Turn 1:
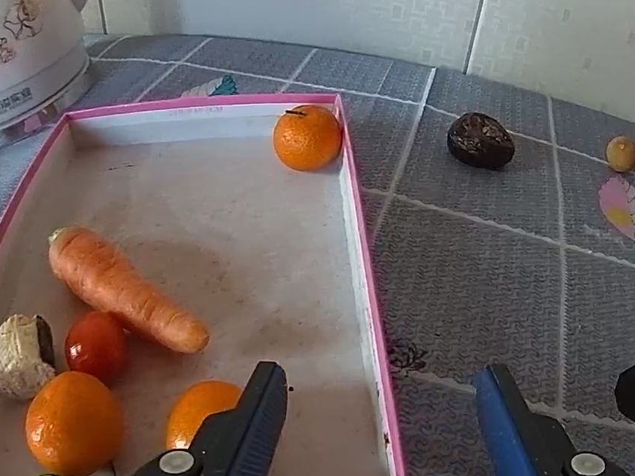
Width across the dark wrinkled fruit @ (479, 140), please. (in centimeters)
4.4
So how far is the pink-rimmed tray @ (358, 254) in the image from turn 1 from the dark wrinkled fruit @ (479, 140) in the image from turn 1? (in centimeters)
12.5
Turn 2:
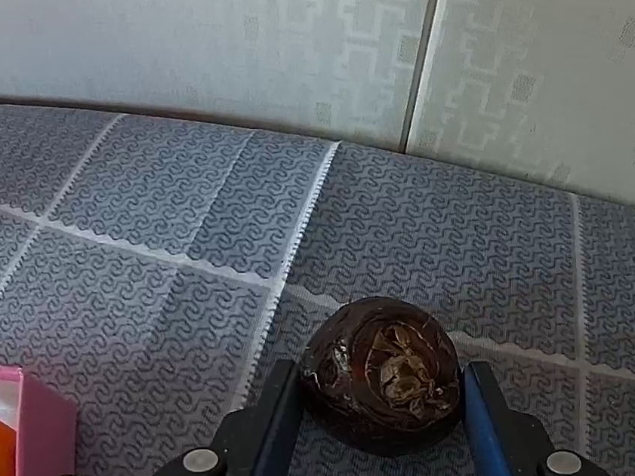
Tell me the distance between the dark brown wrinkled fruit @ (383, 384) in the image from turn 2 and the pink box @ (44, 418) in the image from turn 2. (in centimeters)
8.8
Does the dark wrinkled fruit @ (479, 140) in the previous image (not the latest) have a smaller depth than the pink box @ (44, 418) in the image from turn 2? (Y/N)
N
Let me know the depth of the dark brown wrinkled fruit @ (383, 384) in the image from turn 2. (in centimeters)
10.6
